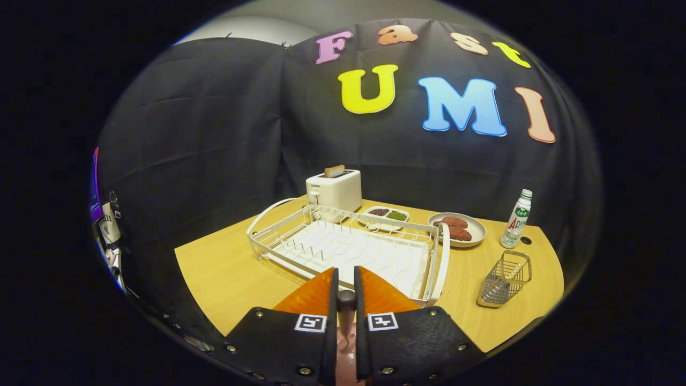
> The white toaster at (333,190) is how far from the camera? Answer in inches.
20.2
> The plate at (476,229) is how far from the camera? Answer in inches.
17.4
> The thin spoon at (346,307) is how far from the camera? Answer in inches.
3.6
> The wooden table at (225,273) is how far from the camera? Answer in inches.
12.1
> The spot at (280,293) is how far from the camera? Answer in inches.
10.8
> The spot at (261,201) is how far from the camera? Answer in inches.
35.9
